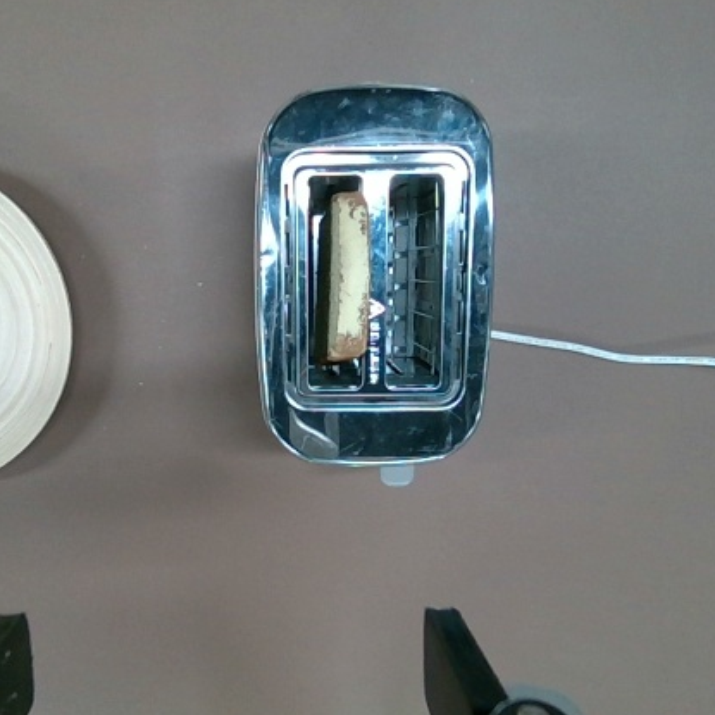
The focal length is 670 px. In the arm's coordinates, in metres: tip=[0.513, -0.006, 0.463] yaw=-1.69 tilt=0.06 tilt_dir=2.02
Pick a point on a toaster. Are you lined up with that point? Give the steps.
Toaster: at (376, 274)
Spot straight below the gripper: (275, 403)
Gap right in the picture ≈ 0.066 m
Gap up in the picture ≈ 0.085 m
Picture right, in the arm's axes = (cos(yaw), sin(yaw)) = (cos(-1.69), sin(-1.69)) = (-0.119, -0.993)
Picture up, in the arm's axes = (-sin(yaw), cos(yaw)) = (0.993, -0.119)
Move = gap right × picture right + gap up × picture up = 0.066 × (-0.119, -0.993) + 0.085 × (0.993, -0.119) = (0.077, -0.076) m
Goal = tip + move = (0.513, -0.006) + (0.077, -0.076) = (0.590, -0.082) m
Distance to move = √(0.077² + (-0.076)²) = 0.108 m
Lined up (within 0.02 m)? 0.108 ≥ 0.02, so no
